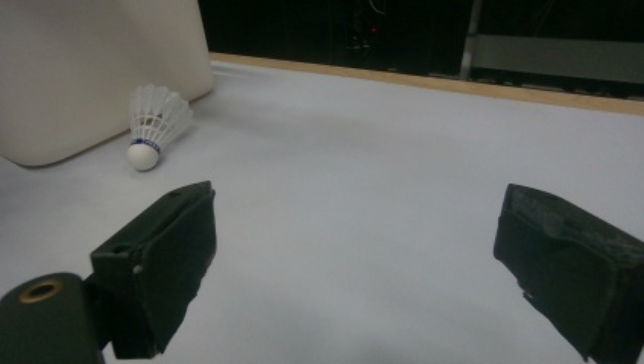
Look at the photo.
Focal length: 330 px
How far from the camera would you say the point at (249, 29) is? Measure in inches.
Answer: Approx. 79.9 inches
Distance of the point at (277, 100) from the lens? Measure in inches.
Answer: Approx. 16.4 inches
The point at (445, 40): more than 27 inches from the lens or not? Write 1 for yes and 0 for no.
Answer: 1
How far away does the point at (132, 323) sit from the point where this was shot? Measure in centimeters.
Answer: Approx. 5.8 centimeters
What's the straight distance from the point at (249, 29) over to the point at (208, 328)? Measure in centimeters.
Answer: Approx. 215.1 centimeters
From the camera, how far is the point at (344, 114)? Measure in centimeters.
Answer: Approx. 37.4 centimeters
